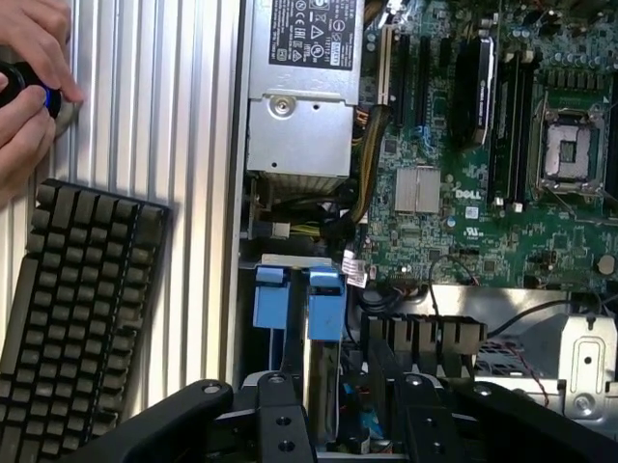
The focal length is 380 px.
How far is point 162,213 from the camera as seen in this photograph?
1.222ft

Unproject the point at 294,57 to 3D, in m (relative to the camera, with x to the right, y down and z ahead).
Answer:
(-0.009, -0.108, 0.228)

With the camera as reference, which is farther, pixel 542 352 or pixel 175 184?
pixel 175 184

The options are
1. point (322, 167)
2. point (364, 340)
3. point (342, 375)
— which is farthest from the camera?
point (364, 340)

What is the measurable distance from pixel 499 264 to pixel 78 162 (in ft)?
1.473

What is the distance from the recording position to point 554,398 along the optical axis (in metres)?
0.313

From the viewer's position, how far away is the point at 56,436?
0.366 m

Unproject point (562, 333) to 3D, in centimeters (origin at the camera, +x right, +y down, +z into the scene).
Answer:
(21.0, 8.1, 31.1)

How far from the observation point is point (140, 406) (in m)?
0.405

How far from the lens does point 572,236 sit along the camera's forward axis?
392mm

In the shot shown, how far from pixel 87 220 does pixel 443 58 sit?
15.11 inches

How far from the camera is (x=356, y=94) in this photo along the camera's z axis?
0.230 meters

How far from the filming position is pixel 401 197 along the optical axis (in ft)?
1.234

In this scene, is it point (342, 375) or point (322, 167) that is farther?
point (342, 375)

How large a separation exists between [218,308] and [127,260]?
4.03 inches

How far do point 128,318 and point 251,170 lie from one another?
0.739 ft

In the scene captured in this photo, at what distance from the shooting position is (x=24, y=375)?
363 millimetres

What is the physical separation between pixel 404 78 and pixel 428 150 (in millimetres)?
76

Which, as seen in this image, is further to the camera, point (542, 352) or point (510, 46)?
point (510, 46)

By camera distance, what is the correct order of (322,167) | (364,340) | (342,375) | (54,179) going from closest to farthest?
(322,167) < (342,375) < (364,340) < (54,179)

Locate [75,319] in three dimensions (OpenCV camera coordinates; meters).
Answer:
(-0.227, 0.082, 0.367)

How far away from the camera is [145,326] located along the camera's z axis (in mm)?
392

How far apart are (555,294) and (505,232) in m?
0.090
